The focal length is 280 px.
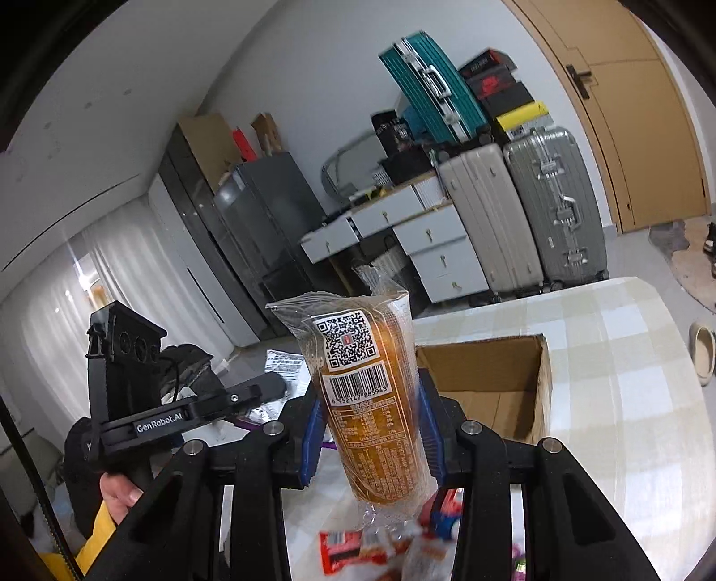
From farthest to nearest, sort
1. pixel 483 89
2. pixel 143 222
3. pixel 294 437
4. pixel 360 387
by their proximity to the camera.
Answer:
pixel 143 222 → pixel 483 89 → pixel 360 387 → pixel 294 437

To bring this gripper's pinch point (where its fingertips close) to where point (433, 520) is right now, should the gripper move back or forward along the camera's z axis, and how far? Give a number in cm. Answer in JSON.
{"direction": "forward", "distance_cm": 11.7}

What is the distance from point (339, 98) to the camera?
5.478 ft

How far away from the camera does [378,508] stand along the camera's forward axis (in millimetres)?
118

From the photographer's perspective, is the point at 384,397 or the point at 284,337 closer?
the point at 384,397

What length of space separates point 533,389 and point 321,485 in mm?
400

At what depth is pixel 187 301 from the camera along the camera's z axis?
3170mm

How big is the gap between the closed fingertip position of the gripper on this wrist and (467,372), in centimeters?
33.3

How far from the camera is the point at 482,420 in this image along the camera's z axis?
37.6 cm

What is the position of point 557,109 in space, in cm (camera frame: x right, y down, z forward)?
(125.5, -135.6, 114.6)

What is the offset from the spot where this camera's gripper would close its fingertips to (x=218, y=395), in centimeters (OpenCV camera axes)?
(-12.7, 3.4, 6.4)

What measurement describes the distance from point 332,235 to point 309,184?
2.793 ft

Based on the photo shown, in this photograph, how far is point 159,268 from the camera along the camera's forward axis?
288.4 cm

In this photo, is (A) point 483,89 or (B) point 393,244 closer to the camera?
(A) point 483,89

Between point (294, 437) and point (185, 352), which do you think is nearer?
point (294, 437)

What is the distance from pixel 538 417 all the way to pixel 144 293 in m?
4.062

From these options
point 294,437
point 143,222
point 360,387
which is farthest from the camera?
point 143,222

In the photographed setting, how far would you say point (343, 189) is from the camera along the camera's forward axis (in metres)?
2.057

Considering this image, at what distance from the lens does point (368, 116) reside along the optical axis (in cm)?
169.8

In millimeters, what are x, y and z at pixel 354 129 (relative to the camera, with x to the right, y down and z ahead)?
(-136, -1401, 1796)

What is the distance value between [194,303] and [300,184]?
7.717 ft

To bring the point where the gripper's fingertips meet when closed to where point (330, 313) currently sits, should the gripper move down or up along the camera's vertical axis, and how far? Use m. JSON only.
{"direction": "up", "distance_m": 0.035}

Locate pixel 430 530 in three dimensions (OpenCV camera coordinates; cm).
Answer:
(6.8, 25.6, 23.8)

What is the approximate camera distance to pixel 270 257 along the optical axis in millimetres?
2191

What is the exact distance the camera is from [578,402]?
298 mm

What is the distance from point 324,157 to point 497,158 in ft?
4.827

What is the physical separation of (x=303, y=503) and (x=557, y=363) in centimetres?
50.9
